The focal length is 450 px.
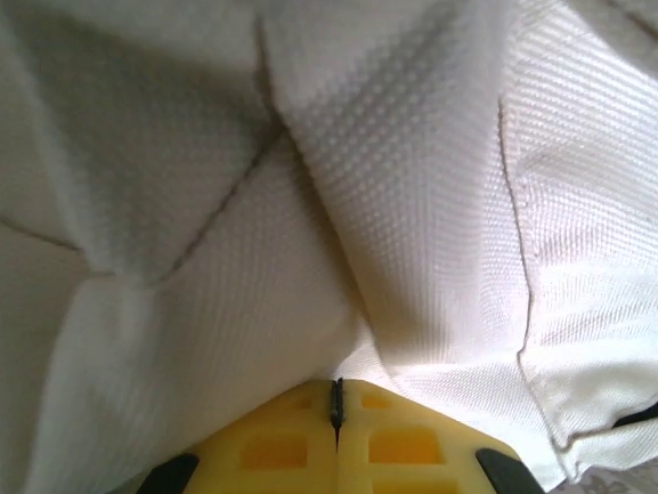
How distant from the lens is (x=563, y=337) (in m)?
0.136

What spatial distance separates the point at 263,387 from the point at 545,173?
78 mm

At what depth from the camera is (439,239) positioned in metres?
0.076

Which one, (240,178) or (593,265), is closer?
(240,178)

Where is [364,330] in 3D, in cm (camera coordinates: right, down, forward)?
(0.7, 1.7, 9.2)

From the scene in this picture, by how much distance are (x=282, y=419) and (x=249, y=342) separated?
16mm

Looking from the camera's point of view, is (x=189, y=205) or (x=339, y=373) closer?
(x=189, y=205)

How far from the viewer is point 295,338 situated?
77 mm

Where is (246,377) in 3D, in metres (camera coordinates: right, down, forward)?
(-0.013, 0.020, 0.070)

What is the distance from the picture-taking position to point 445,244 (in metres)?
0.078

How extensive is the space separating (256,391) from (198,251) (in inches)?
1.05

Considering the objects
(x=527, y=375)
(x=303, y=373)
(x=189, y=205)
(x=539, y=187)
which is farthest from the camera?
(x=527, y=375)

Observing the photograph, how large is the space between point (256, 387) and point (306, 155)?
0.038 m

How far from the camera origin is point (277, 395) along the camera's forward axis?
0.264ft

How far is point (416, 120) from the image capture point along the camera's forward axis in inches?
2.46

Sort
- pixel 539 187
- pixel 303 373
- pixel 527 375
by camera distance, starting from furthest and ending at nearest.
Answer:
pixel 527 375
pixel 539 187
pixel 303 373

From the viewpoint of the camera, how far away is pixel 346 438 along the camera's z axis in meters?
0.067

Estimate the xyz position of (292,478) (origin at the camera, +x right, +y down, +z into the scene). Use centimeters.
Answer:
(-0.5, 3.0, 5.8)

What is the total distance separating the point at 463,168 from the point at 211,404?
0.175ft

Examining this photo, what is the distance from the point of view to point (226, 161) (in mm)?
62

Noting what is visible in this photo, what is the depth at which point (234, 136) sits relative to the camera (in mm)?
61

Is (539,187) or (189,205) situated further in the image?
(539,187)

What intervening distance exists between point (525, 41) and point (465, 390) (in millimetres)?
92
